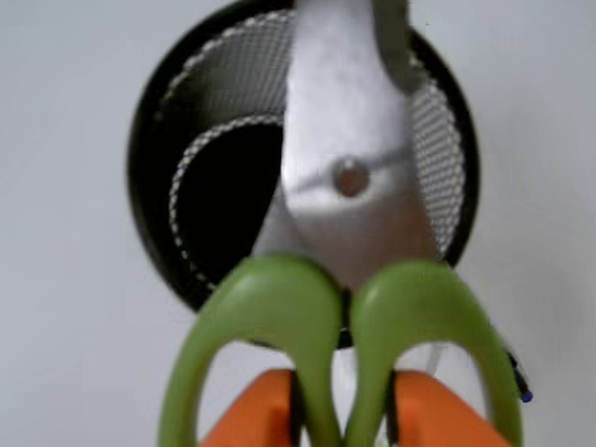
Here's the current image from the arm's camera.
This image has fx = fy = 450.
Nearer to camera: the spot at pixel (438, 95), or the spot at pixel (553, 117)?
The spot at pixel (438, 95)
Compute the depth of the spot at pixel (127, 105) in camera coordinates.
~21.5 centimeters
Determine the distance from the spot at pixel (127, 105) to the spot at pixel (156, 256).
~12.9 centimeters
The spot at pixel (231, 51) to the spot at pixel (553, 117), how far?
~21.1 centimeters
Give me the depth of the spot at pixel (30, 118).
~20.8 centimeters
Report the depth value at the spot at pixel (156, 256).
~10.8 centimeters
